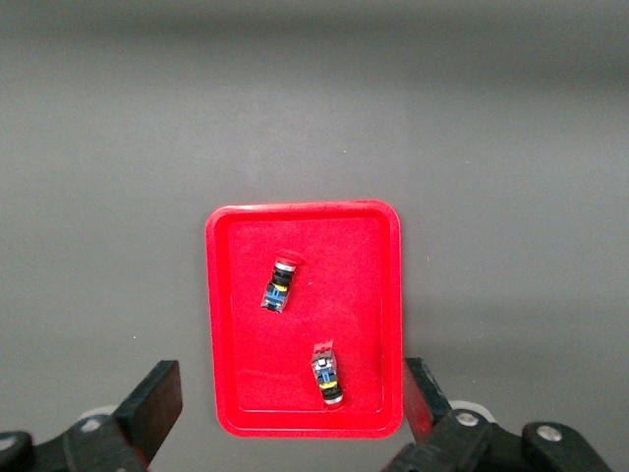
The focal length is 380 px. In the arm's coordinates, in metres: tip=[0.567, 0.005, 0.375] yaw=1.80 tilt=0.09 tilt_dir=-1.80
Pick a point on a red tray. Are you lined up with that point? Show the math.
Red tray: at (344, 302)
Going straight down, the gripper lands at: (333, 271)
Offset right in the picture: about 0.015 m
Offset up in the picture: about -0.045 m
Picture right, in the arm's axes = (cos(yaw), sin(yaw)) = (cos(1.80), sin(1.80)) = (-0.227, 0.974)
Picture up, in the arm's axes = (-sin(yaw), cos(yaw)) = (-0.974, -0.227)
Move = offset right * picture right + offset up * picture up = 0.015 * (-0.227, 0.974) + (-0.045) * (-0.974, -0.227) = (0.040, 0.025) m
Target = tip + move = (0.567, 0.005) + (0.040, 0.025) = (0.607, 0.030) m
Distance to move = sqrt(0.040^2 + 0.025^2) = 0.047 m
Lined up (within 0.02 m)? 0.047 >= 0.02, so no
